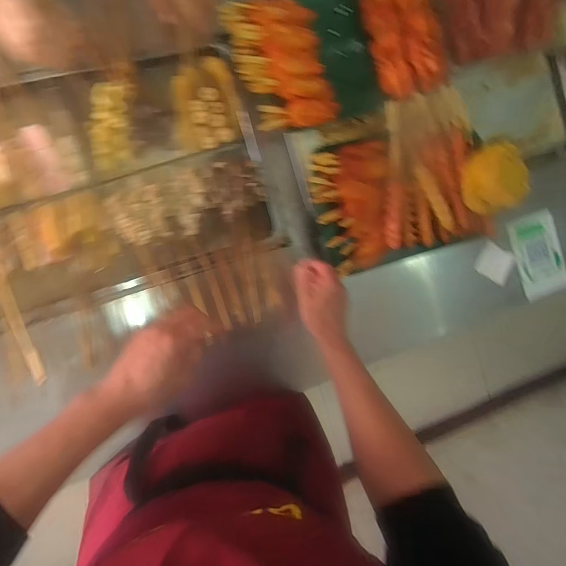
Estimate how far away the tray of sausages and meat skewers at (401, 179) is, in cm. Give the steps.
Edges: (304, 192), (480, 139)
Actual span ≈ 37.1 cm
Span in the image = √((480 - 304)² + (192 - 139)²) = 184 px
Focal length ≈ 330 px
Depth = focal length · actual span / span in the image = 330 · 37.1 / 184 = 66.5 cm
